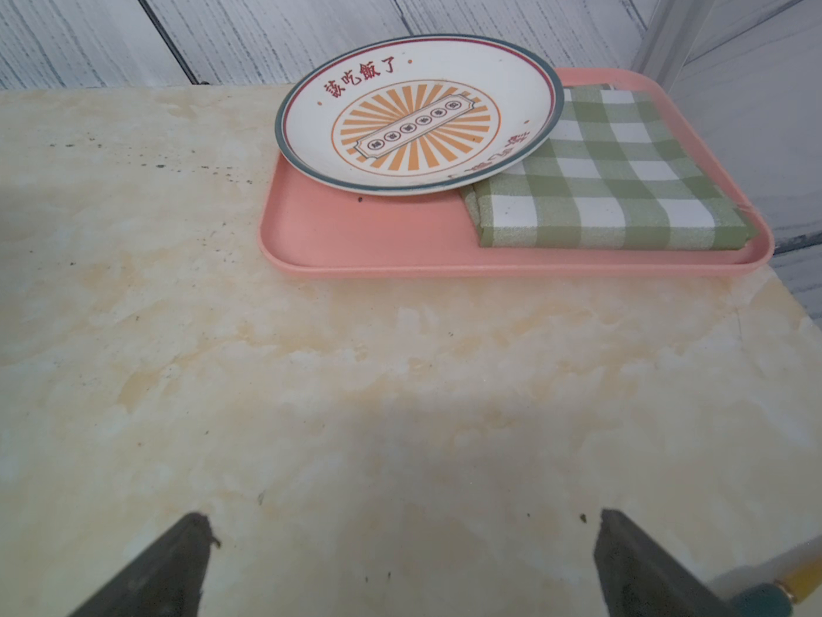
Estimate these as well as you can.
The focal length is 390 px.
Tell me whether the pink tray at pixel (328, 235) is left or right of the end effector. left
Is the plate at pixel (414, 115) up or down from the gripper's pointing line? up
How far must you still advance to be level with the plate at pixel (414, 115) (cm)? 25.1 centimetres
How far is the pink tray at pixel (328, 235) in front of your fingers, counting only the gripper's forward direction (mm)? 164 millimetres
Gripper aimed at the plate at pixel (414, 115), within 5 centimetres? no
